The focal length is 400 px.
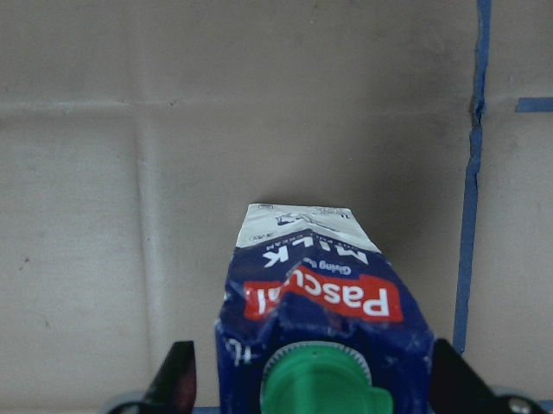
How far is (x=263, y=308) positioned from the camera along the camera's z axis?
0.416ft

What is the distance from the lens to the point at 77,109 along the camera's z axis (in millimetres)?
281

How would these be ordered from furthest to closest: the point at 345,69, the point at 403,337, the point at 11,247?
the point at 11,247
the point at 345,69
the point at 403,337

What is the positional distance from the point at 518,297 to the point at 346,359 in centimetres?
25.8

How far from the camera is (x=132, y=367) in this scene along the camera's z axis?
1.041 feet

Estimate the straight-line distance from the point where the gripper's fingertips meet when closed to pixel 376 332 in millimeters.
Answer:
51

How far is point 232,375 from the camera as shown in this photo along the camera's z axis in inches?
4.36

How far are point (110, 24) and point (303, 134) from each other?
5.95 inches

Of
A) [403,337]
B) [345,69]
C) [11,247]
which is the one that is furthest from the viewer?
[11,247]

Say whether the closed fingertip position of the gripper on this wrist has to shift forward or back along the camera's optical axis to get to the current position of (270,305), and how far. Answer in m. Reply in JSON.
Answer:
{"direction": "back", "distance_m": 0.033}

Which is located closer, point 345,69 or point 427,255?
point 345,69

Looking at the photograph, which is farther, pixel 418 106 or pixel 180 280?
pixel 180 280

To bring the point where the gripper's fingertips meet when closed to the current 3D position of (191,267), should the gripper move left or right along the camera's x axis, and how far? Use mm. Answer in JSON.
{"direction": "left", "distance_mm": 77}

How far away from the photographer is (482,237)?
0.298 m

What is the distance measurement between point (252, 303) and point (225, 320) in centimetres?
1.3

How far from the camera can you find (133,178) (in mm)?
290

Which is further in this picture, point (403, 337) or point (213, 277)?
point (213, 277)

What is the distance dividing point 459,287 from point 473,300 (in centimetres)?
1.6

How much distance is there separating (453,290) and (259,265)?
20.8 centimetres

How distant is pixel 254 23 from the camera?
27.1 cm

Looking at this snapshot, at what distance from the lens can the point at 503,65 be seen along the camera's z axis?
276mm

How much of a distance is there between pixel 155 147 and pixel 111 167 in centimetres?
3.6

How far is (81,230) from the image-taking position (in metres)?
0.297

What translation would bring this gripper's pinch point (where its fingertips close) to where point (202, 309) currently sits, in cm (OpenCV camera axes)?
(-7.0, 2.0, 14.8)

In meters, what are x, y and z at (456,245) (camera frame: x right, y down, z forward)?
(0.134, 0.028, 0.300)

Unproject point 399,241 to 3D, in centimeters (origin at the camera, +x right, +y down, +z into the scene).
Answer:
(9.1, 2.5, 29.9)

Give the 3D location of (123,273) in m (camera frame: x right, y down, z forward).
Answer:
(-0.117, 0.050, 0.303)
